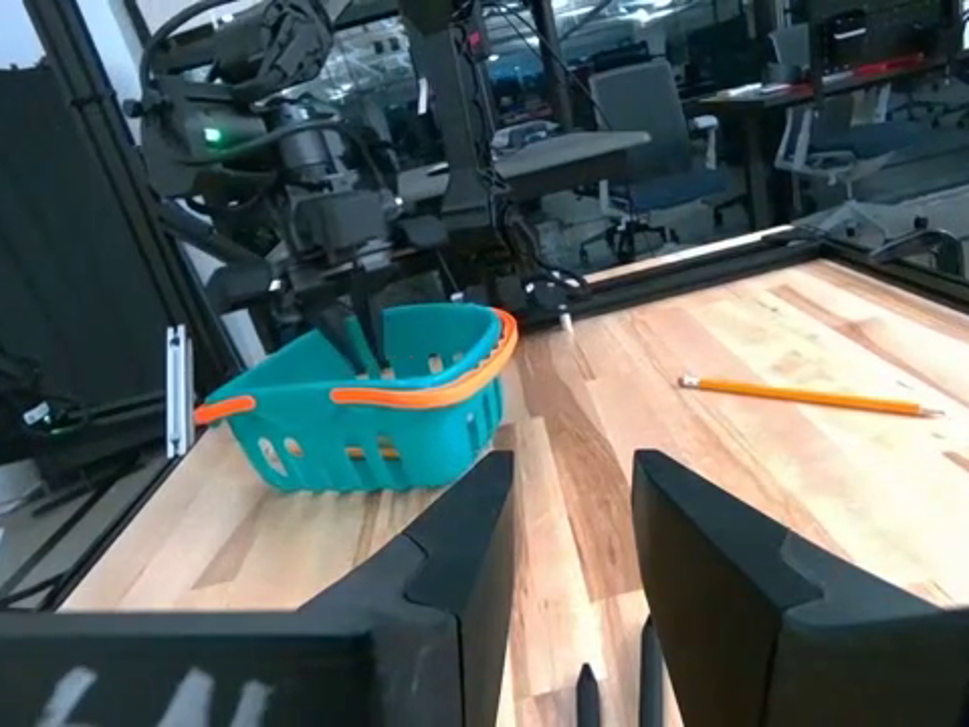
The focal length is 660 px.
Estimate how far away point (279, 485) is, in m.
0.543
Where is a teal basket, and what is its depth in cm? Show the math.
Position in the image: (342, 433)
Edges: (210, 396), (501, 396)
Size in the image = 501 - 210 = 291 px
True size ≈ 23.1 cm
Depth = focal length × true size / size in the image = 660 × 23.1 / 291 = 52.4 cm
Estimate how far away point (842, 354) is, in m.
0.540
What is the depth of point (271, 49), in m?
0.443
